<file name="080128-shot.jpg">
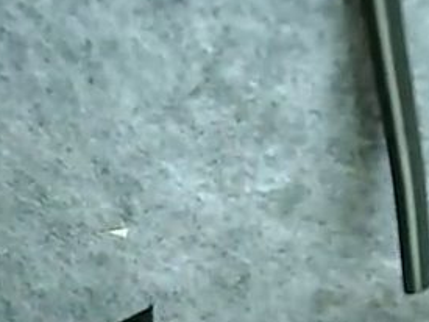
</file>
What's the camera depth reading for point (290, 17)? 10 cm
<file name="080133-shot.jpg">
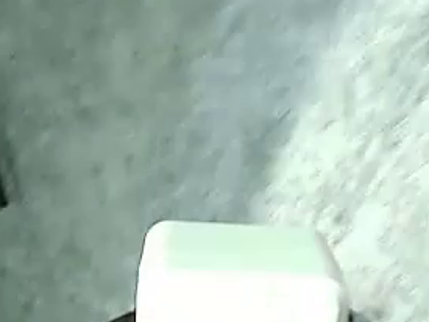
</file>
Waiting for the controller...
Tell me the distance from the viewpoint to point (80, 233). 25 cm
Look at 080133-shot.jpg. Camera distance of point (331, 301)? 11 cm
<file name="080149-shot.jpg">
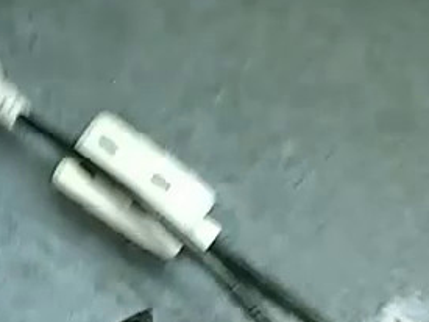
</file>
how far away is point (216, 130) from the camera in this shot 25 cm
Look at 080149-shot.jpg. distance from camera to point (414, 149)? 25 cm
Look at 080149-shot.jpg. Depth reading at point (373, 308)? 24 cm
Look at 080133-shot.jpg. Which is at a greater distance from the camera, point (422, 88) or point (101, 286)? point (101, 286)
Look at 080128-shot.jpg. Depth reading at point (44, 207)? 13 cm
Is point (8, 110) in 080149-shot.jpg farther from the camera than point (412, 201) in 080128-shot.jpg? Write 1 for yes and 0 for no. 1
